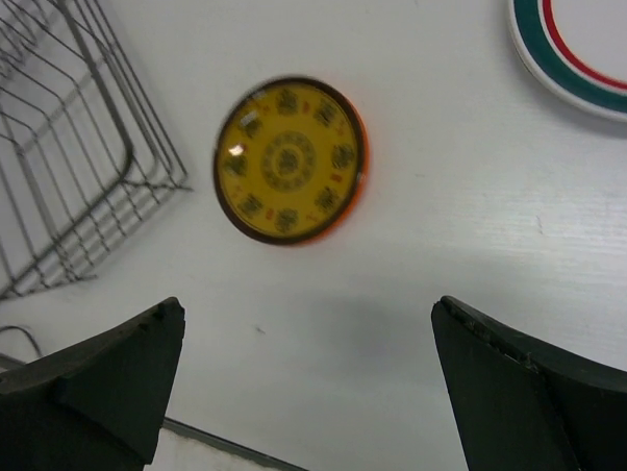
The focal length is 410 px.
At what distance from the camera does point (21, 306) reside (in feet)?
1.744

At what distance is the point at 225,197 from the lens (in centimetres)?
38.4

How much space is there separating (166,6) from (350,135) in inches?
10.88

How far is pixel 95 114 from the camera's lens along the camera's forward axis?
1.576 ft

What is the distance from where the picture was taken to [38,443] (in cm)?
6.8

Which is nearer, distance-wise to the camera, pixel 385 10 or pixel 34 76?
pixel 385 10

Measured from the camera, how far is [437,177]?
327mm

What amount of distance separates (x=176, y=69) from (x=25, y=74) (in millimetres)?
251

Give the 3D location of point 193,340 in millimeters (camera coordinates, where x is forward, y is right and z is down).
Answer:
(418, -124, 108)

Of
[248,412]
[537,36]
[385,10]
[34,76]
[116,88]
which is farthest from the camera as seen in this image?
[34,76]

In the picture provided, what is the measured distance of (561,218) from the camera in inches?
11.49

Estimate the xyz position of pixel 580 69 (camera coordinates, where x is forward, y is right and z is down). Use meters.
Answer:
(0.276, 0.181, -0.113)

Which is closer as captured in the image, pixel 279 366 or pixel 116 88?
pixel 279 366

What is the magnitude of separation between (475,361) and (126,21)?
20.71 inches

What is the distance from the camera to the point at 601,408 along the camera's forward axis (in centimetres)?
6.2

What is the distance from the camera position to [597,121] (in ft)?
0.937

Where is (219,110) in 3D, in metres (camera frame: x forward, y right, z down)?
(0.415, -0.096, -0.127)

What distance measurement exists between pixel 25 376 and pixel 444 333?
0.114 meters

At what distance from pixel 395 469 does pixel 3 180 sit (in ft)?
1.959

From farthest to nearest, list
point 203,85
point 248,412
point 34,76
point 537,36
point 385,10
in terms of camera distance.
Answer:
point 34,76
point 203,85
point 248,412
point 385,10
point 537,36

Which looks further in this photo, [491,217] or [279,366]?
[279,366]

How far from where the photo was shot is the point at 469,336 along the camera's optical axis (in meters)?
0.113

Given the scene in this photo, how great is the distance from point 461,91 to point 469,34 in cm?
4.5
